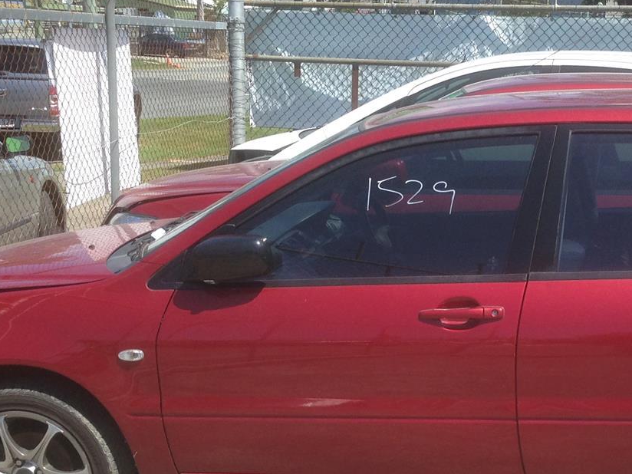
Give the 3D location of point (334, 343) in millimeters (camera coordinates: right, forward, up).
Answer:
(61, 4074, -360)

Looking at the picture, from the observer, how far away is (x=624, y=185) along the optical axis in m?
4.04

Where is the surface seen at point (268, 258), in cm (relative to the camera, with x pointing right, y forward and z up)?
(-16, 413, -8)

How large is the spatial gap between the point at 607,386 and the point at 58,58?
5813 mm

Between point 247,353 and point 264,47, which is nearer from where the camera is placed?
point 247,353

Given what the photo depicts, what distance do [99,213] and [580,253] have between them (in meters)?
6.86

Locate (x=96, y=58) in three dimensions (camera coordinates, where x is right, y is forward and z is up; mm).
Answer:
(-1637, 9591, 1333)

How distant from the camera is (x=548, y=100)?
439 cm

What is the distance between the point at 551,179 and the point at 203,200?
300cm

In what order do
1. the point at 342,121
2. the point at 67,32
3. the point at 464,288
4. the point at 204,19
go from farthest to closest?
the point at 204,19, the point at 67,32, the point at 342,121, the point at 464,288

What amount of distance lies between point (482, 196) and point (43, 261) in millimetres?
1680

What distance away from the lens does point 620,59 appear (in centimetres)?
774

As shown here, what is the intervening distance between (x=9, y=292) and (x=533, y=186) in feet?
6.19

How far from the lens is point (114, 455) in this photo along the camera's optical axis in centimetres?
437

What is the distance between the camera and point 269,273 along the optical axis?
4.18 m

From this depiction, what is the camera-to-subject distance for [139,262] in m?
4.37

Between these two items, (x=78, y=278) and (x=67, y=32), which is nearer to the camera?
(x=78, y=278)

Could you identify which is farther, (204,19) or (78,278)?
(204,19)

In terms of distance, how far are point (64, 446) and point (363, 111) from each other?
12.3 ft

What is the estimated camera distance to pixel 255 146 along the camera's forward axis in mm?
8520

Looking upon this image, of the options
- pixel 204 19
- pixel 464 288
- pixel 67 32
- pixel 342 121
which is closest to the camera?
pixel 464 288

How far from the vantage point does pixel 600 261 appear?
395 cm

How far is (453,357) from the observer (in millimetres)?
3975
